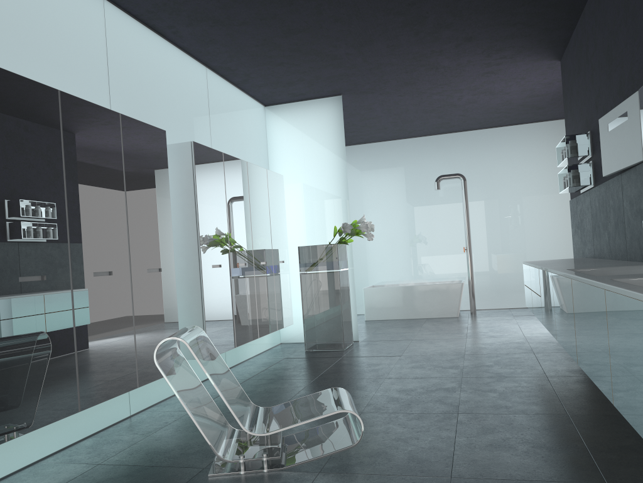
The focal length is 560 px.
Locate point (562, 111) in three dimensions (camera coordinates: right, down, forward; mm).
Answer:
(4583, -2711, 10596)

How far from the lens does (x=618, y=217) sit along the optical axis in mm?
5116

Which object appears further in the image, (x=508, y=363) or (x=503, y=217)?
(x=503, y=217)

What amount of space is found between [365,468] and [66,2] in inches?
168

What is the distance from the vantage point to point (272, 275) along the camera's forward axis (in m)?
7.57

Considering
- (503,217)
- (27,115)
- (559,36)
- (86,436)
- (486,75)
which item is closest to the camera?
(27,115)

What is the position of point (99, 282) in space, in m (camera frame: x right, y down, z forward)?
(-1.63, 0.21, 4.10)

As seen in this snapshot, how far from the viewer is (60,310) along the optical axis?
370 cm

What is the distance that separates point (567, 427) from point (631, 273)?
121 cm

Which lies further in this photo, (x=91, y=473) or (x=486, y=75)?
(x=486, y=75)

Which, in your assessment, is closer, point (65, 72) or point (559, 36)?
point (65, 72)

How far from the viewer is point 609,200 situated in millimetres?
5421

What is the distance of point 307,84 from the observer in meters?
7.95

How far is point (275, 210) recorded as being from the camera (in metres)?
7.85

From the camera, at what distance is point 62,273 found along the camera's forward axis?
3742 millimetres

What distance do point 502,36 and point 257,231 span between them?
12.5ft

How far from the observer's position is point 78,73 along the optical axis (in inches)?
182

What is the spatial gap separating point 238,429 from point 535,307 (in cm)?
340

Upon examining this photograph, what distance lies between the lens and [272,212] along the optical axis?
25.3ft

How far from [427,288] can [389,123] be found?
10.7 ft

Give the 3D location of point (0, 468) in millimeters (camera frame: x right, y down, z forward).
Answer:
(-2094, 1401, 3629)

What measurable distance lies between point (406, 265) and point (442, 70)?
5.21 metres

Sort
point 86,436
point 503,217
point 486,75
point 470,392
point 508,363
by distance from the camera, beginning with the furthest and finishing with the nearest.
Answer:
point 503,217
point 486,75
point 508,363
point 470,392
point 86,436
